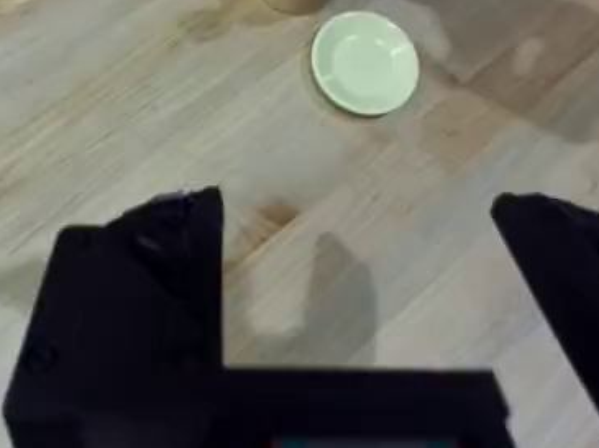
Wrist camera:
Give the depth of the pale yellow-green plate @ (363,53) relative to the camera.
Approx. 0.434 m.

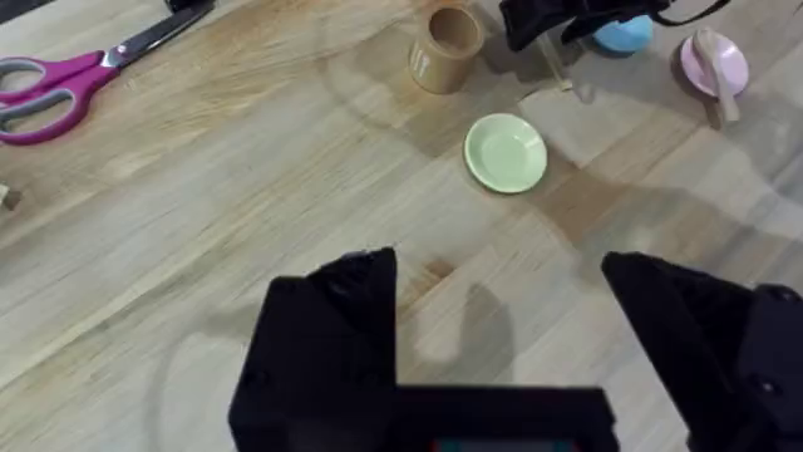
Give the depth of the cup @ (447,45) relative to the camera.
Approx. 0.417 m.

